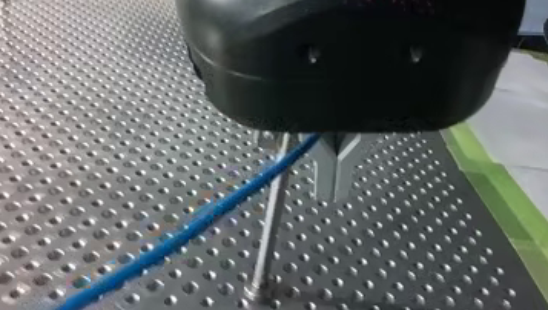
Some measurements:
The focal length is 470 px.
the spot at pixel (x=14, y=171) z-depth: 13in
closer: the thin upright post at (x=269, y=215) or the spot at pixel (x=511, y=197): The thin upright post at (x=269, y=215)
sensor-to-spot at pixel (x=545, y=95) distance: 28in
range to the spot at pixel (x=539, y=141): 21in
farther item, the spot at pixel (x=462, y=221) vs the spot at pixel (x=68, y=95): The spot at pixel (x=68, y=95)
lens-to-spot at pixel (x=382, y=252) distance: 13in
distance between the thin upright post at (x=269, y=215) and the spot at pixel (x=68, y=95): 11in
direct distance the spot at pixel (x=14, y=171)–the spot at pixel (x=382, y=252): 10in
